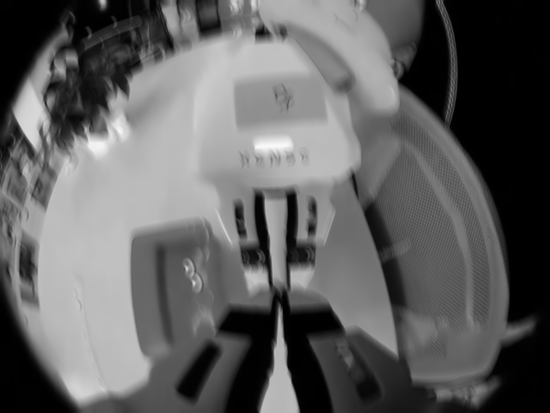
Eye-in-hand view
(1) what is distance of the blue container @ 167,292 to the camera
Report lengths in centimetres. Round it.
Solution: approx. 20 cm
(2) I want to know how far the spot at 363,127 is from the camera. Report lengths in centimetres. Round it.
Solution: approx. 25 cm
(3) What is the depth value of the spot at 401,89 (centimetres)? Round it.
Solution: approx. 17 cm
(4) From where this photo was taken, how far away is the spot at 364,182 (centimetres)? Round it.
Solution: approx. 29 cm
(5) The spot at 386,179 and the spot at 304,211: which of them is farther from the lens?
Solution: the spot at 386,179
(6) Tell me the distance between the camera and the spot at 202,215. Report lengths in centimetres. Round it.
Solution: approx. 25 cm
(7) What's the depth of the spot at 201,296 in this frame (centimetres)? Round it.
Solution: approx. 20 cm
